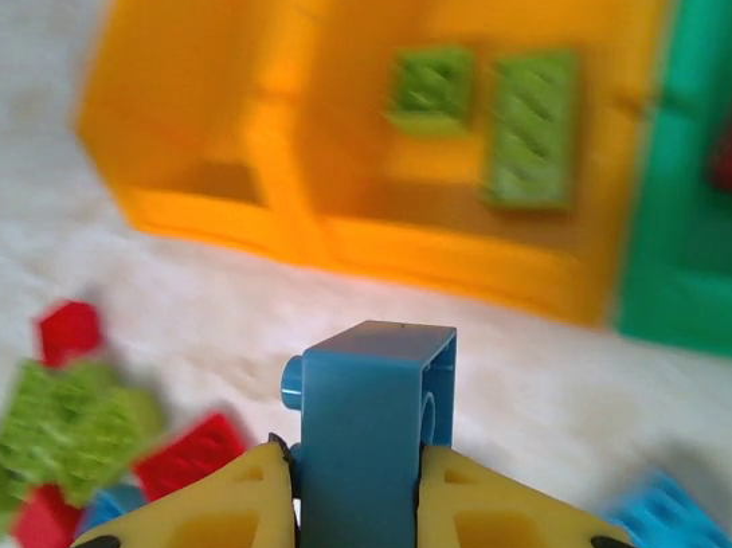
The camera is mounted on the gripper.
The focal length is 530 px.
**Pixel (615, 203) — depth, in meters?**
0.143 meters

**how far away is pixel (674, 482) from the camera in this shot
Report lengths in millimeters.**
168 millimeters

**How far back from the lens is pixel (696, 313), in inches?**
6.0 inches

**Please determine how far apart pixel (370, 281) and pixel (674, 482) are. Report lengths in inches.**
5.6 inches

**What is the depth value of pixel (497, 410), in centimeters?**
21.3 centimeters

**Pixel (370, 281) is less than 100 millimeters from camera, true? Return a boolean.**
false

